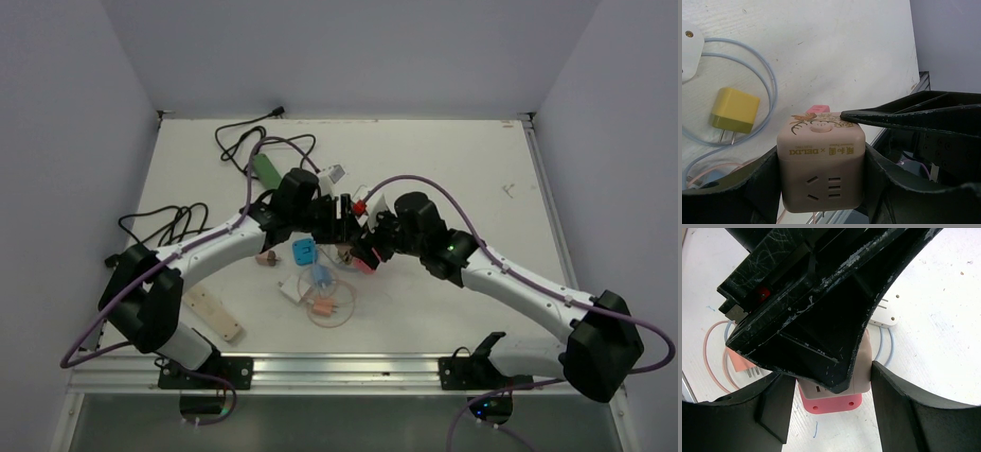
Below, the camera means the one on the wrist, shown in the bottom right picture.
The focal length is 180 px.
what sideways move puts the gripper in line with the glossy pink plug @ (x=831, y=404) in mm?
Answer:
left by 2 millimeters
How far back from the lens is the glossy pink plug @ (x=831, y=404)?
[A] 797 millimeters
[B] 370 millimeters
[C] 172 millimeters
[D] 80 millimeters
Answer:
[C] 172 millimeters
